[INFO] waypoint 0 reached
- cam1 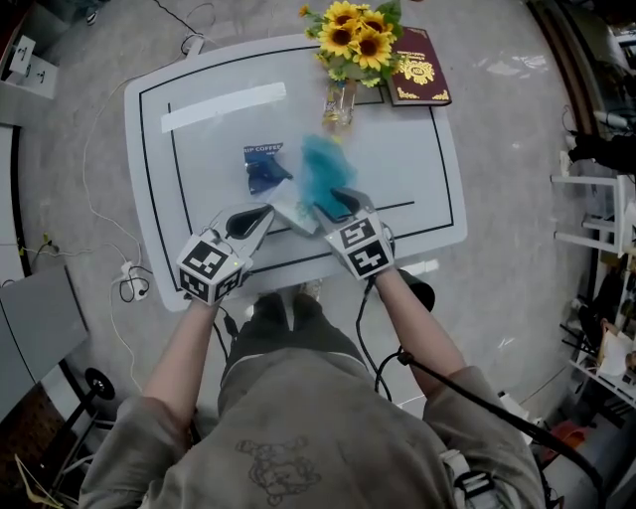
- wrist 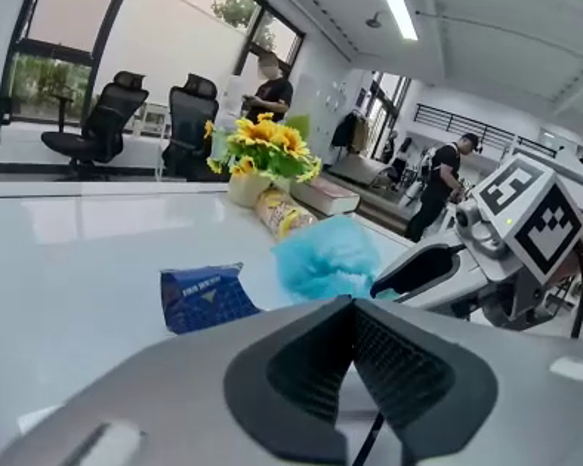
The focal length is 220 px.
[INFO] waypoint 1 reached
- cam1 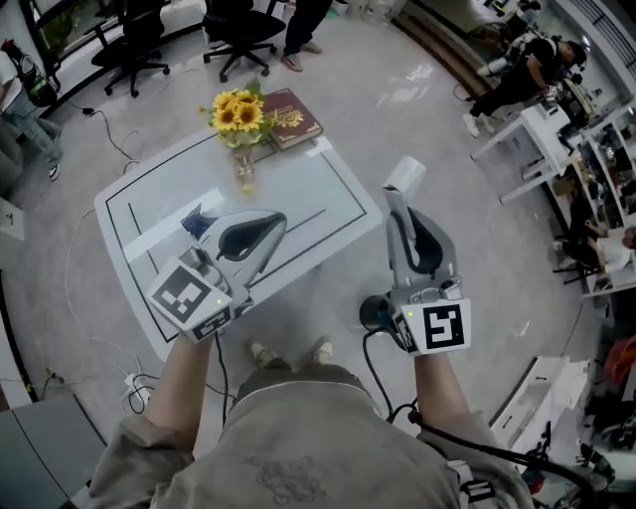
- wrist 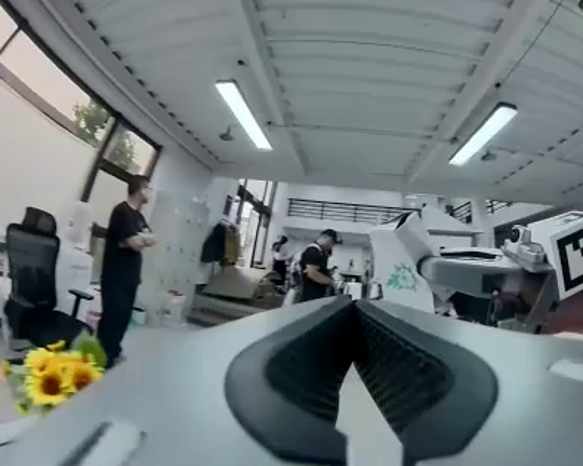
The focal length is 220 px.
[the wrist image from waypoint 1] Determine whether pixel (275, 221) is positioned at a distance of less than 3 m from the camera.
no
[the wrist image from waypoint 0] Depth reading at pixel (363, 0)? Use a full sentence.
In camera coordinates, pixel (363, 0) has a depth of 1.79 m.
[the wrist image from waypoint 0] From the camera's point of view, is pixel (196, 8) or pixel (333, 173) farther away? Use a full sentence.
Ranking pixel (333, 173) and pixel (196, 8) by depth, the farther comes out as pixel (333, 173).
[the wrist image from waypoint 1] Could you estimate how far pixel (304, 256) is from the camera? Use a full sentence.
From the lens, pixel (304, 256) is about 2.76 m away.
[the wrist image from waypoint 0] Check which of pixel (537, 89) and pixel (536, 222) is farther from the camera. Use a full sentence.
Of pixel (537, 89) and pixel (536, 222), the one sitting further away is pixel (537, 89).
